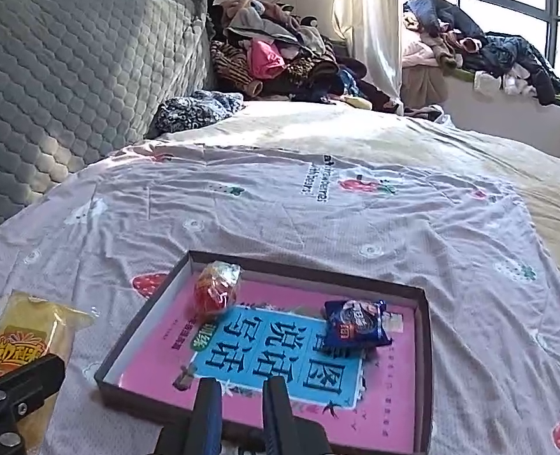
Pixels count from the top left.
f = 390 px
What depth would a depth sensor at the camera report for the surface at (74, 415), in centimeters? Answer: 29.7 cm from the camera.
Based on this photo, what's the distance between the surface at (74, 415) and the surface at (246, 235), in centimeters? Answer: Roughly 35.7 cm in a straight line.
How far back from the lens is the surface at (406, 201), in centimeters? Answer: Estimated at 72.2 cm.
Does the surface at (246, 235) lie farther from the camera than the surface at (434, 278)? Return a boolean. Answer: True
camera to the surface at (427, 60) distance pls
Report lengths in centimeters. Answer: Its depth is about 232.7 cm.
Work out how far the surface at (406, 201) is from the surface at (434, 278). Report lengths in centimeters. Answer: It comes to 25.2 cm.
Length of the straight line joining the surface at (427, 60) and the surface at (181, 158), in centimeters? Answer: My estimate is 212.1 cm.
